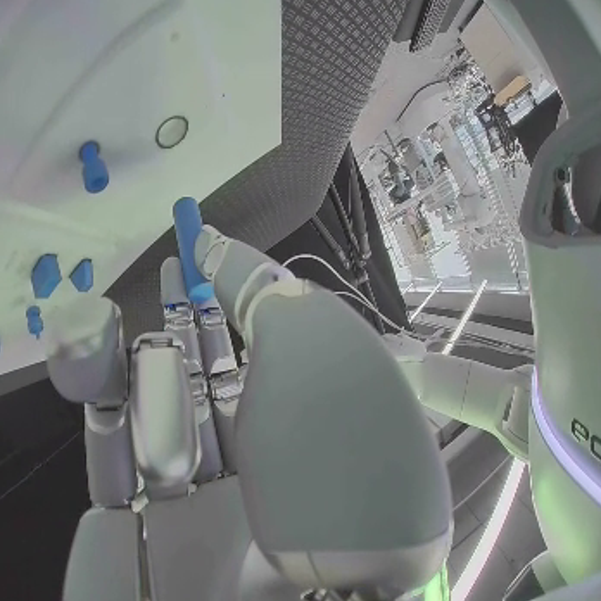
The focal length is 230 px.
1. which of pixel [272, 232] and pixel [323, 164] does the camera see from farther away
pixel [272, 232]
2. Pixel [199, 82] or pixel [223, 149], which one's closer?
pixel [199, 82]
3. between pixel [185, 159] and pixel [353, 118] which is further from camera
pixel [353, 118]
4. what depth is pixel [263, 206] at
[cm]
35
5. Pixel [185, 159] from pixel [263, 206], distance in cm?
21
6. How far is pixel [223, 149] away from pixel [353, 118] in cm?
17
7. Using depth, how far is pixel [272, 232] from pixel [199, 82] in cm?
40
